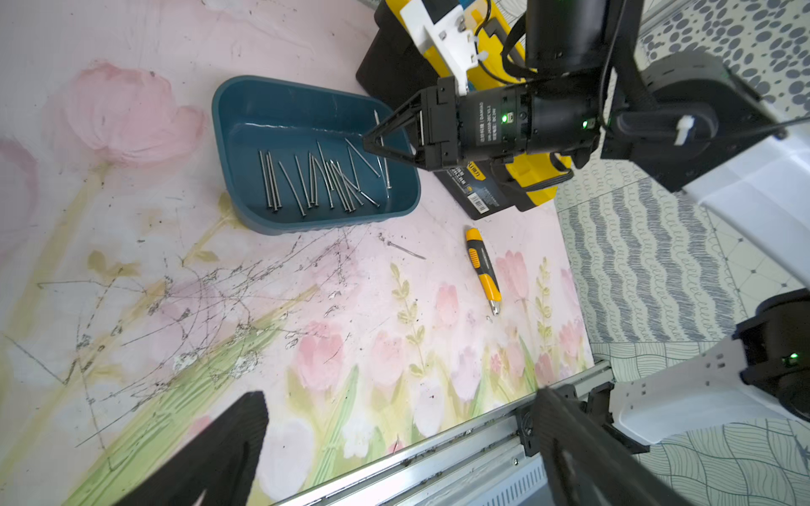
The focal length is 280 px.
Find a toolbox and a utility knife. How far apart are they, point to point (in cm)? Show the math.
Toolbox: pixel (522, 175), depth ~ 42.8 cm
Utility knife: pixel (484, 272), depth ~ 51.9 cm
Difference across the image ~ 14.7 cm
Depth difference = 51.9 - 42.8 = 9.1 cm
Distance = sqrt(difference across the image**2 + depth difference**2) = sqrt(14.7**2 + 9.1**2) = 17.3 cm
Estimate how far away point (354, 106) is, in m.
0.393
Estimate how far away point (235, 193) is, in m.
0.267
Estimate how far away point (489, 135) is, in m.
0.240
